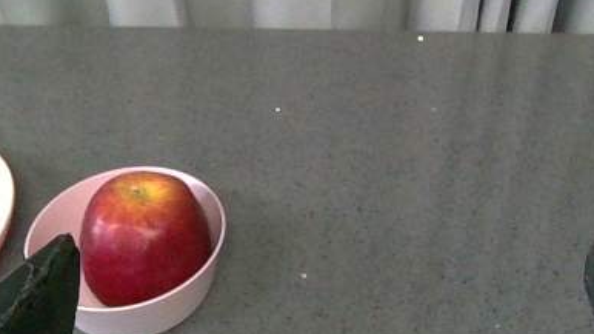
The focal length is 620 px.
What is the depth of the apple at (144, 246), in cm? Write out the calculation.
Actual span ≈ 7.7 cm
Opposite edges: (121, 174), (161, 295)
Span in the image = √((161 − 121)² + (295 − 174)²) = 127 px
Depth = focal length × actual span ÷ span in the image = 620 × 7.7 ÷ 127 = 37.6 cm
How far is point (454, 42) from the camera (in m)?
0.709
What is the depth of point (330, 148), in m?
0.527
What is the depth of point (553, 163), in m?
0.508
